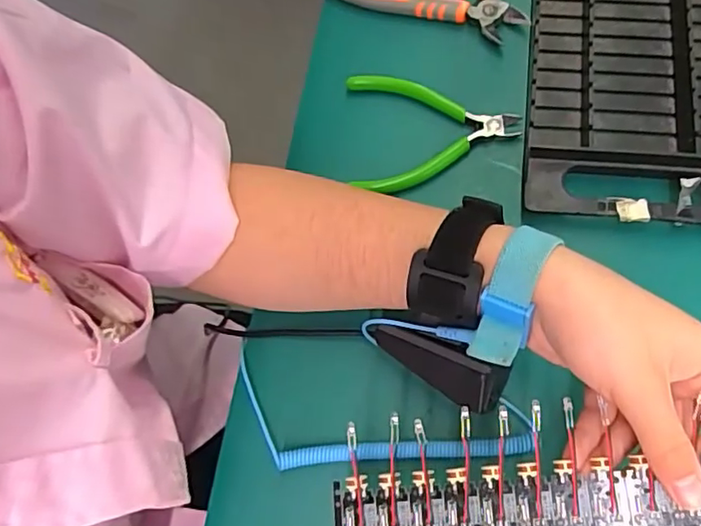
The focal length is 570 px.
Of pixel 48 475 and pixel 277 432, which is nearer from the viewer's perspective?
pixel 48 475

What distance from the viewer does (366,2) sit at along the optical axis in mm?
413

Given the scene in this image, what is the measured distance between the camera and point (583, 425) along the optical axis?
24.7 centimetres

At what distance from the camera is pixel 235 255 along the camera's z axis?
30.6 centimetres

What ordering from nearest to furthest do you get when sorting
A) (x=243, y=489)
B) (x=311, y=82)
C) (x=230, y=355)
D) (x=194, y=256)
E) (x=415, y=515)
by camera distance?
(x=415, y=515) < (x=194, y=256) < (x=243, y=489) < (x=311, y=82) < (x=230, y=355)

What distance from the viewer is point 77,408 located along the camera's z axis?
0.801ft

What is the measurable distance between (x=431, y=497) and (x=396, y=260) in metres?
0.107

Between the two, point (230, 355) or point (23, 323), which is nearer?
point (23, 323)

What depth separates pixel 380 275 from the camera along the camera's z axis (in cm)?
27.6

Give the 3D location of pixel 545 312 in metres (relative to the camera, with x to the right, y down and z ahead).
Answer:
(0.084, 0.021, 0.230)

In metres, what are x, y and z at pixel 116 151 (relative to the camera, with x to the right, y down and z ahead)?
(-0.099, -0.050, 0.269)

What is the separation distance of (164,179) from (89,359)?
0.085 meters

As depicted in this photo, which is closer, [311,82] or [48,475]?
[48,475]

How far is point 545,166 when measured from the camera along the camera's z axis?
331 millimetres

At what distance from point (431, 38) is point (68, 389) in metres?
0.313

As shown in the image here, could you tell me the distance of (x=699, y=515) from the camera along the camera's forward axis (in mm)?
214

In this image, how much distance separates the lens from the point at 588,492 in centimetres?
23.0

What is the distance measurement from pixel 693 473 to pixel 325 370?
0.196m

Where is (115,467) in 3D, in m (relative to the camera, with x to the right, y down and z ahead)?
(-0.088, 0.080, 0.245)

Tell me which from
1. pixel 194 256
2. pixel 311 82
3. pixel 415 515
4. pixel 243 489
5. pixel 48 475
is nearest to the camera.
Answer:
pixel 48 475

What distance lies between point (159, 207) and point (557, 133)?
0.791ft

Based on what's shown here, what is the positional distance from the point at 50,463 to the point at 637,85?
1.231ft

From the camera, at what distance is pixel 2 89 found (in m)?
0.228
